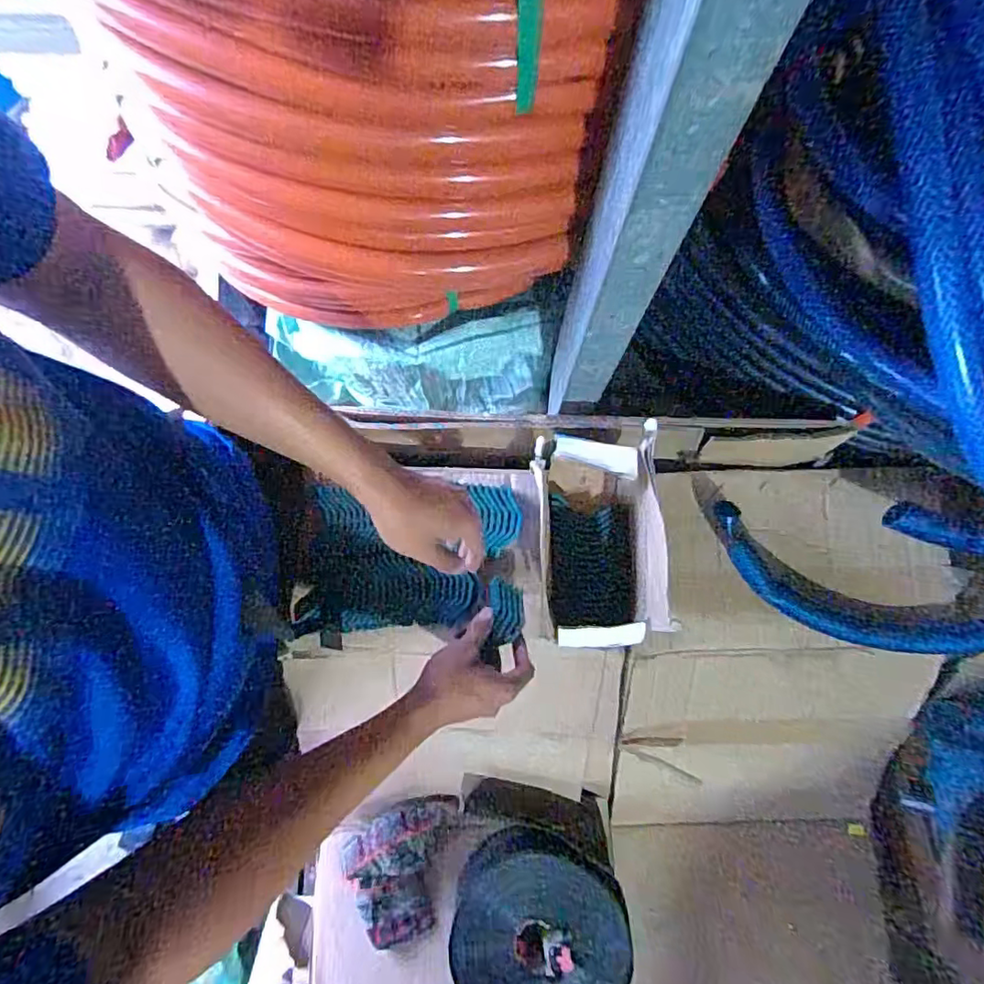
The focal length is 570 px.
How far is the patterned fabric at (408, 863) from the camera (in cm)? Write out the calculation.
Edge pixels: (416, 797), (377, 950)
Physical size ~ 21.2 cm
Size in pixels = sqrt((416 - 377)**2 + (950 - 797)**2) = 158 px
Distance = focal length * physical size / size in pixels = 570 * 21.2 / 158 = 76.5 cm
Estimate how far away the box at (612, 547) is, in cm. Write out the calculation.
Edge pixels: (593, 441), (612, 648)
Physical size ~ 20.8 cm
Size in pixels = sqrt((612 - 593)**2 + (648 - 441)**2) = 208 px
Distance = focal length * physical size / size in pixels = 570 * 20.8 / 208 = 57.0 cm
